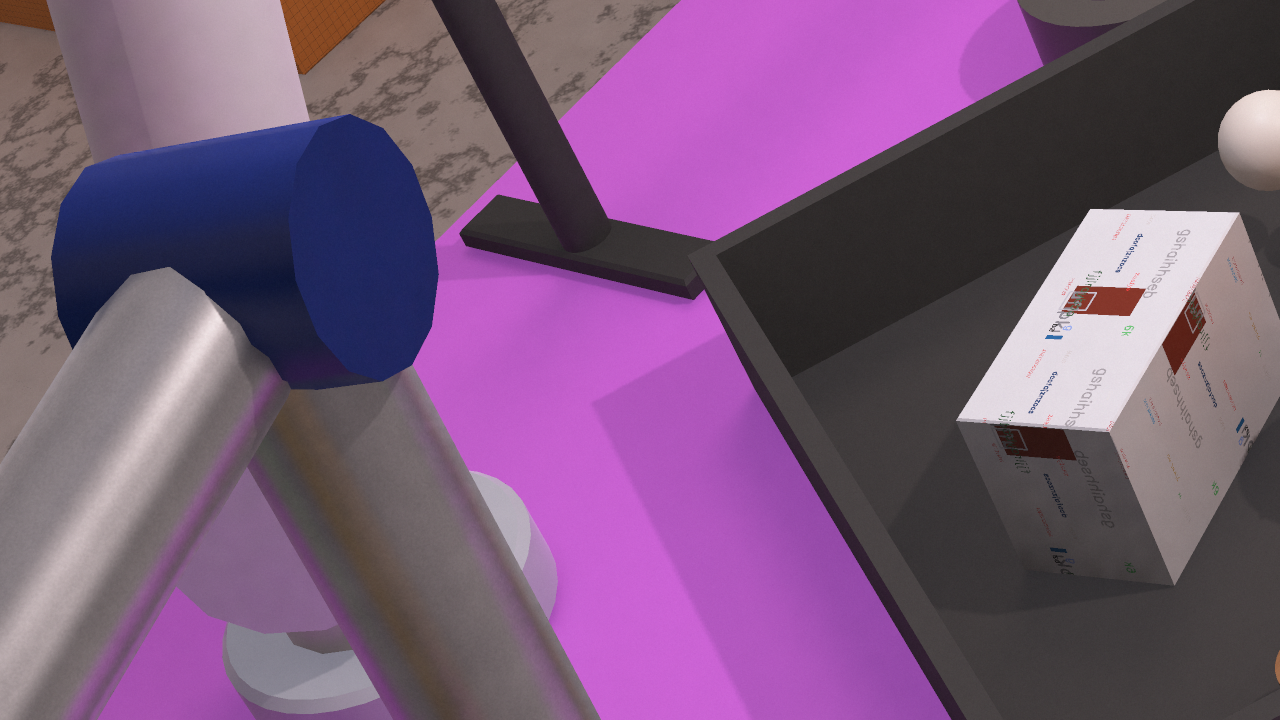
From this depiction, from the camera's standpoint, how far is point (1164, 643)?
1.145 m

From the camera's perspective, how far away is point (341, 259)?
2.406 feet

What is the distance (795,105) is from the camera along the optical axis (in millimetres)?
1531

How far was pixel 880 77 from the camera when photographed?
151.9cm

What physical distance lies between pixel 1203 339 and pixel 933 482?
14.2cm

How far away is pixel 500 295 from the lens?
4.945 ft

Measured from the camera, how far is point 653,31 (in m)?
1.642

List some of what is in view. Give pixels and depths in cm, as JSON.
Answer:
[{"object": "box", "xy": [1137, 365], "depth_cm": 114.3}]

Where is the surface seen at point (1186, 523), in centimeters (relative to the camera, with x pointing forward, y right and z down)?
(116.9, 19.9, 6.0)

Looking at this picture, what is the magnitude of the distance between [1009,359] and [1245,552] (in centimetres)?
11.0

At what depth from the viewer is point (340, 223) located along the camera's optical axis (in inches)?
28.92

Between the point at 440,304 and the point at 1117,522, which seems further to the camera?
the point at 440,304

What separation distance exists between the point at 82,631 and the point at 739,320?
60.7 cm

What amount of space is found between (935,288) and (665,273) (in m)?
0.143

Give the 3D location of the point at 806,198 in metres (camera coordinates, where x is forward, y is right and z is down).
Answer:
(1.324, 0.069, -0.067)

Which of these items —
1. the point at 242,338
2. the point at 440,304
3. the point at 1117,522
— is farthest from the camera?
the point at 440,304

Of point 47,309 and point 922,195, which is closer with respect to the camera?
point 922,195

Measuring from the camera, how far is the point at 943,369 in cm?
132.0
